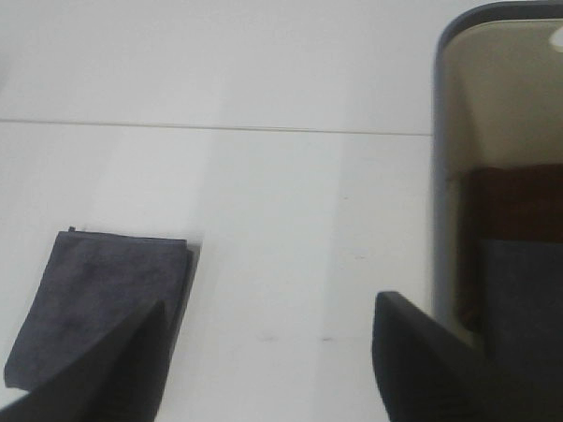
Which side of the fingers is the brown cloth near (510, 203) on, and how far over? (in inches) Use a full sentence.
The left/right gap between the gripper fingers and the brown cloth near (510, 203) measures 9.2 inches right.

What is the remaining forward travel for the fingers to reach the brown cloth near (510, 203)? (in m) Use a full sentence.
In the gripper's forward direction, the gap from the tips to the brown cloth near (510, 203) measures 0.303 metres.

